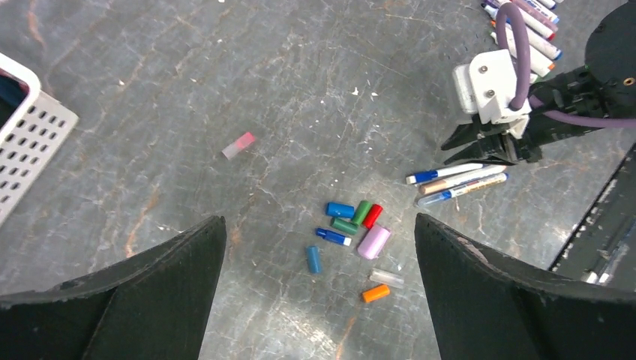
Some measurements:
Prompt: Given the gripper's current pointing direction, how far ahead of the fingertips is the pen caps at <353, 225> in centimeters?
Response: 12.3

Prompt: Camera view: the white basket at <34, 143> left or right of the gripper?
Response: left

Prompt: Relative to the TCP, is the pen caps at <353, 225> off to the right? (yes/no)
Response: yes

